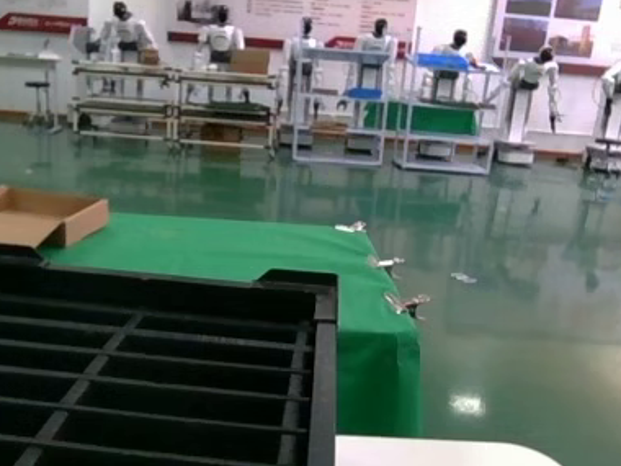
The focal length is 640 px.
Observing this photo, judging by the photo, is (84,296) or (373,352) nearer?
(84,296)

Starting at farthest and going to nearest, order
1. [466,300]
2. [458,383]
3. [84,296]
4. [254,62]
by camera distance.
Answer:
1. [254,62]
2. [466,300]
3. [458,383]
4. [84,296]

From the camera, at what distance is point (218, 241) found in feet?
4.227

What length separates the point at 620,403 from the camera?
238.5 centimetres

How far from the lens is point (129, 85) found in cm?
595.4

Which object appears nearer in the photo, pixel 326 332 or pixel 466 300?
pixel 326 332

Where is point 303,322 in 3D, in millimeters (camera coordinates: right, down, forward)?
(-7, 75, 533)

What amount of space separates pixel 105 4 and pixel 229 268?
589.7cm

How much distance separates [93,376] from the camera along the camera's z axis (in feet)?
1.379

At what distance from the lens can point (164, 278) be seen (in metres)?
0.539

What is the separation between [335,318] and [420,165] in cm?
582.0

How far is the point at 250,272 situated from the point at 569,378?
187.9cm

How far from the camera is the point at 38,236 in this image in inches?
44.02

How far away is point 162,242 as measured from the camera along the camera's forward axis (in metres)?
1.240

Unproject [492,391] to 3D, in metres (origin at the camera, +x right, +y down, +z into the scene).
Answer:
(0.674, 0.590, 2.375)

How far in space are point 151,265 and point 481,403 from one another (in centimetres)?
157.8

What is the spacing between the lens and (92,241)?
1208 mm

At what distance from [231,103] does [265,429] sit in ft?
18.397

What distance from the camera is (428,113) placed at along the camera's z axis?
567.7 centimetres

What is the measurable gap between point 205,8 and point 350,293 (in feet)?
18.989

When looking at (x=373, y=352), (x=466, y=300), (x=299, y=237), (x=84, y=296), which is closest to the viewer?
(x=84, y=296)

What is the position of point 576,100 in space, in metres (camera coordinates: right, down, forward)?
(2.518, -1.252, 6.271)

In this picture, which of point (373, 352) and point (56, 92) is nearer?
point (373, 352)
